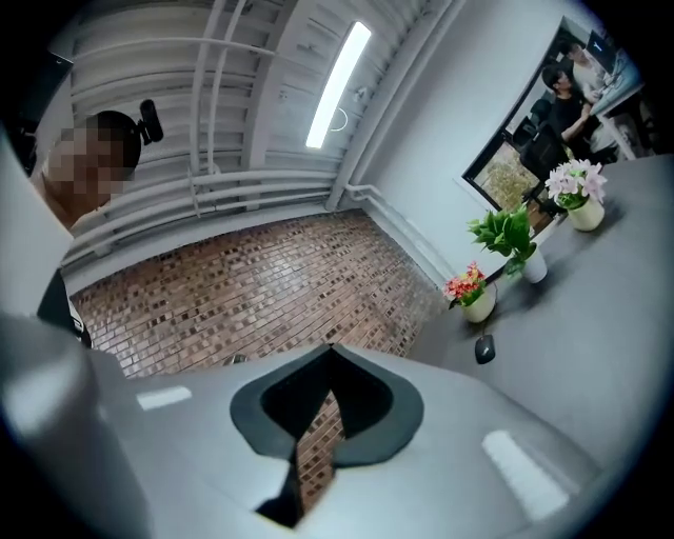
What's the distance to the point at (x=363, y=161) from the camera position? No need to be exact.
6 feet.
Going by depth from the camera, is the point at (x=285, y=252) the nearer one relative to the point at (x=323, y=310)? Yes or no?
No.
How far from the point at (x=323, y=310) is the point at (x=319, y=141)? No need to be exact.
5 feet.
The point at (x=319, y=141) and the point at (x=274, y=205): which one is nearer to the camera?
The point at (x=319, y=141).
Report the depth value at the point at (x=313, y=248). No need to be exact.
6 feet.
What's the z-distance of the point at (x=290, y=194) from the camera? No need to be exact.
6 feet.
